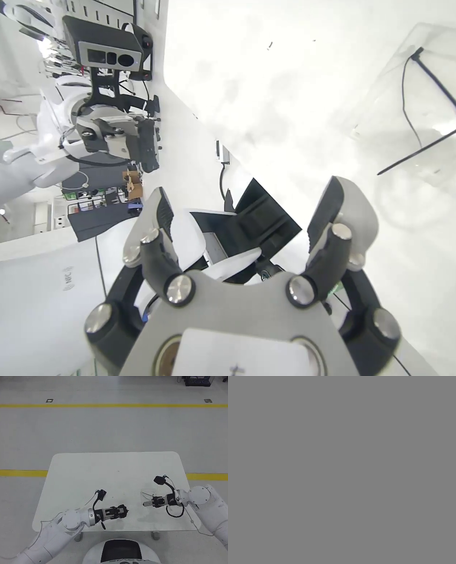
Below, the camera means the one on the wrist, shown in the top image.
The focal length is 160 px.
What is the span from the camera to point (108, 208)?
13.624 ft

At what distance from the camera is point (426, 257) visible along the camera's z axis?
152 mm

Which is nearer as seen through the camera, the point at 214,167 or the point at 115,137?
the point at 115,137

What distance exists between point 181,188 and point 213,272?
216.2 cm

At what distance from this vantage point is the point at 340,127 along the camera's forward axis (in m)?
0.186

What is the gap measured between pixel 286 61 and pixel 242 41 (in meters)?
0.117

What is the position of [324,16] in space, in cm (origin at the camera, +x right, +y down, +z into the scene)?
(12.0, -21.4, 17.3)

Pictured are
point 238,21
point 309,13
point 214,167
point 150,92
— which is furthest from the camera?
point 150,92

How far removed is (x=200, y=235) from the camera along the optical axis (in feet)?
1.409

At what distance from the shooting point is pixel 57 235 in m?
4.112

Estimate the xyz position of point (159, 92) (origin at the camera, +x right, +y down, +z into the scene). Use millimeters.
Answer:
(-1044, -1492, 2484)

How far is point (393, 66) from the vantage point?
0.138 metres

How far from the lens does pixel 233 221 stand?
782mm

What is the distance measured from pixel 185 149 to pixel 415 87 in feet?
7.219

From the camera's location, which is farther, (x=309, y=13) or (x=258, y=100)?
(x=258, y=100)

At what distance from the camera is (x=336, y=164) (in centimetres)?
20.0

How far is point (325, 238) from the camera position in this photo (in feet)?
0.225

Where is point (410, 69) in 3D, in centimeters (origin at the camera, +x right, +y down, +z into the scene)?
(17.6, -11.4, 13.0)

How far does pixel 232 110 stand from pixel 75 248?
0.419m

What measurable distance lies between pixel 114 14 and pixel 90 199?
3614 mm

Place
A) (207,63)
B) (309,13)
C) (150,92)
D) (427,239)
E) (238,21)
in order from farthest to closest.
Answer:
(150,92), (207,63), (238,21), (309,13), (427,239)

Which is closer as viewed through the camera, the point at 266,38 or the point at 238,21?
the point at 266,38

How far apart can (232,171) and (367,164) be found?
1263 mm
